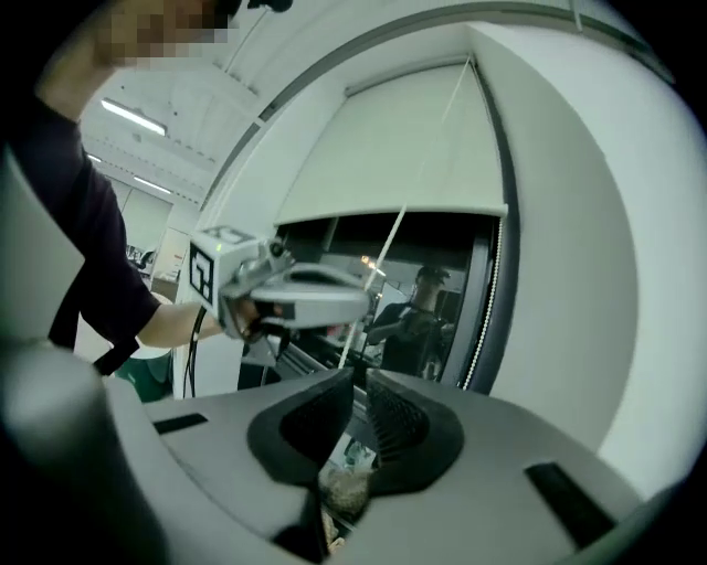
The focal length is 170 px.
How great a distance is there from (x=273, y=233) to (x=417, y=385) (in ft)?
2.450

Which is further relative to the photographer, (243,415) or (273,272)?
(273,272)

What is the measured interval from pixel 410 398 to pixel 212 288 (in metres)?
0.168

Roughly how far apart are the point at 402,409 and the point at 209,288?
6.86 inches

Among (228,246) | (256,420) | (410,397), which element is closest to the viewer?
(256,420)

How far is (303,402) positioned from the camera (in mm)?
63

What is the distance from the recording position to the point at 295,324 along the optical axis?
0.450 feet

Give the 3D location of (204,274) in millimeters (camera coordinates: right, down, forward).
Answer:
(-137, -8, 121)

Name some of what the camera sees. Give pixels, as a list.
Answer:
- chain strand (487, 300)
- thin slit (358, 381)

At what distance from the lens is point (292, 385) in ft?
0.248

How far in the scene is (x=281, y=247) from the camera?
173mm

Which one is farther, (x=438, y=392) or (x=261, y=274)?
(x=261, y=274)

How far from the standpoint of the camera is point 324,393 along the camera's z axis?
0.076m

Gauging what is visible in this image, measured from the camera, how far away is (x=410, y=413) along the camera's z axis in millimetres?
62

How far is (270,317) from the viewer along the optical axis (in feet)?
0.481

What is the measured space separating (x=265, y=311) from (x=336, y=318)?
7.0 cm

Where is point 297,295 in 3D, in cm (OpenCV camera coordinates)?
(-4.6, 1.0, 12.9)

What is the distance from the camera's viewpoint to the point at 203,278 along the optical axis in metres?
0.124
